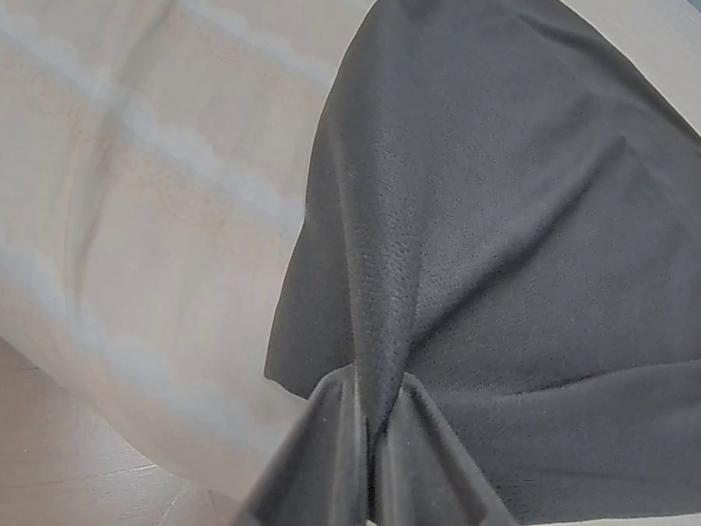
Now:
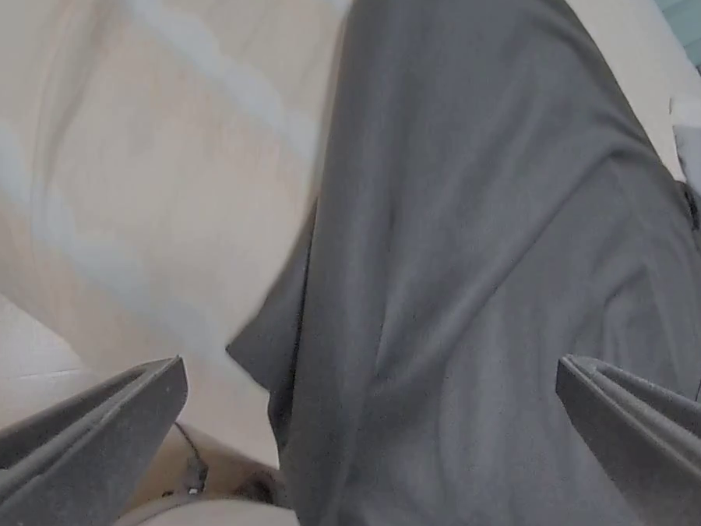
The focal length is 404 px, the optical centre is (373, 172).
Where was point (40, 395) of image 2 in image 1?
[129, 487]
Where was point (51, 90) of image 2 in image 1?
[72, 216]
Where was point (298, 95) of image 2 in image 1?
[295, 181]
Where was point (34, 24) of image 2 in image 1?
[51, 161]
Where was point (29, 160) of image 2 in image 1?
[61, 280]
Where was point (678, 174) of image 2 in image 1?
out of view
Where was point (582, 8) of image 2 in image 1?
[591, 18]
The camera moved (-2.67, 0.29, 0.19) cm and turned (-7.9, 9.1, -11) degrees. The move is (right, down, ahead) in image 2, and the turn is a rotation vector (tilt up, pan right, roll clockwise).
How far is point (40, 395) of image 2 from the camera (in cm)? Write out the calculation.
Same point in image 1: (129, 487)
Lens distortion: too large to triangulate
Depth ≈ 34.1 cm
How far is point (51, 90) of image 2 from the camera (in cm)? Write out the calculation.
Same point in image 1: (72, 216)
Lens distortion: too large to triangulate
Depth ≈ 10.4 cm
